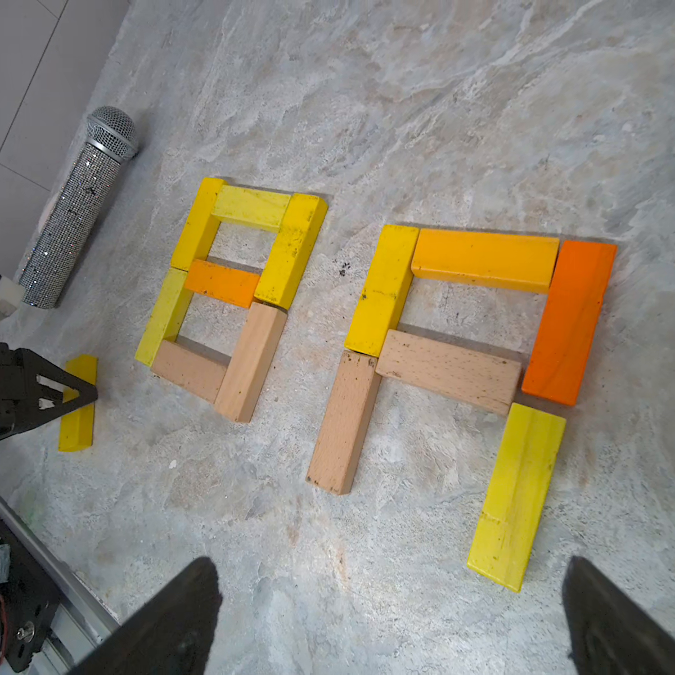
<question>Tell me how much farther the gripper must advance to line up with the yellow block at (518, 486).</question>
<answer>9.7 centimeters.</answer>
<question>What's the move from fingertips to the yellow bar at (481, 259), per gripper axis?</question>
<answer>Right: 6.2 centimeters / up: 3.0 centimeters / forward: 18.8 centimeters.</answer>
<question>Could you tell me how far to the left or right the yellow block at (518, 486) is from the fingers?</question>
<answer>Right: 7.4 centimeters.</answer>
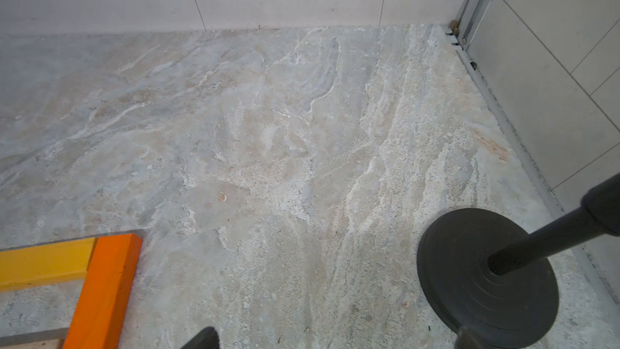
<question>Tell me how much farther the gripper must advance to line up with the black round-base stand at (506, 306).</question>
<answer>7.8 centimeters.</answer>
<question>Could you tell me how far to the left or right the black round-base stand at (506, 306) is from the fingers?</question>
<answer>Right: 14.1 centimeters.</answer>
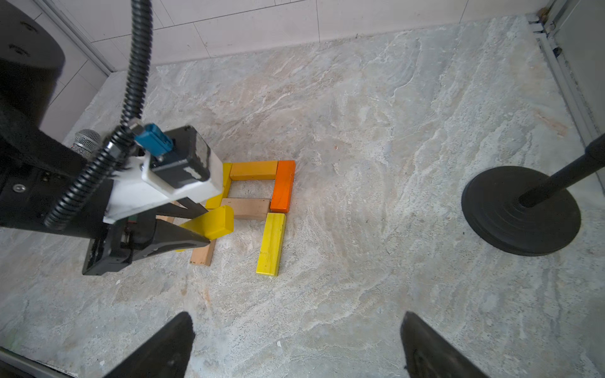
<question>Tell me how much farther the gripper must advance to line up with the black round-base stand at (520, 206).</question>
<answer>17.5 centimeters.</answer>
<question>Could you tell me how far to the left or right the black round-base stand at (520, 206) is from the fingers?</question>
<answer>Right: 28.4 centimeters.</answer>
